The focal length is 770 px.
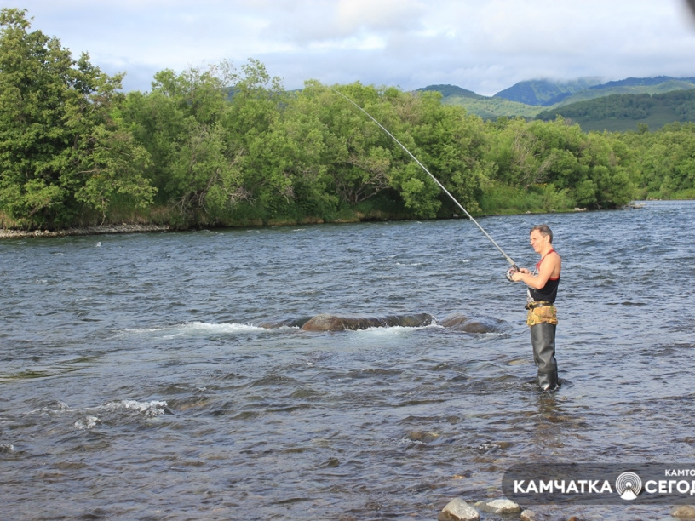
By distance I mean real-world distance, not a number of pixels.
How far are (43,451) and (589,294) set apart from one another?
12435 mm

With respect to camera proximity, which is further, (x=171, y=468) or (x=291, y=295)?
(x=291, y=295)

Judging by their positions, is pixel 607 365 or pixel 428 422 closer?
pixel 428 422

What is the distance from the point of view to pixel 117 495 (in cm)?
616

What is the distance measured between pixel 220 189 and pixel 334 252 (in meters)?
21.6

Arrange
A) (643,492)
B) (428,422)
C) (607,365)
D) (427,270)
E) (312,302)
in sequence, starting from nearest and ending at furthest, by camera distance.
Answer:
(643,492) → (428,422) → (607,365) → (312,302) → (427,270)

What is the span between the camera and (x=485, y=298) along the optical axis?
16855 millimetres

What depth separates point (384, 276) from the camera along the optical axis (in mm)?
21622

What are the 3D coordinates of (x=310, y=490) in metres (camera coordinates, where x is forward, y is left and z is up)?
(6.15, 0.30, -1.85)

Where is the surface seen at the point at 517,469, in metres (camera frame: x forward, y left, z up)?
(6.35, -1.42, -1.74)

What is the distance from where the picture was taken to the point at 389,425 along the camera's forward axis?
776 centimetres

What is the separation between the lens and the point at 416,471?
253 inches

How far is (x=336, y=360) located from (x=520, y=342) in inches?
116

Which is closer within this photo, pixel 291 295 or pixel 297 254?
pixel 291 295

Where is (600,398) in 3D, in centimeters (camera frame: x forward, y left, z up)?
(838, -279, -153)

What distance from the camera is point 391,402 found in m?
8.63

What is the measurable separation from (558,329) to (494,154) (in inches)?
2643

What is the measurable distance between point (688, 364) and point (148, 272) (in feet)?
59.0

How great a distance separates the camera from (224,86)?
57481mm

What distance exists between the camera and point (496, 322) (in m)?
13.5

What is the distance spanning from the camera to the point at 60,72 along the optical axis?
44021 millimetres

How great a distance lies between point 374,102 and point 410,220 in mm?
12558

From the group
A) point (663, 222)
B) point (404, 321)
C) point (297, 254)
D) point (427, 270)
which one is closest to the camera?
point (404, 321)
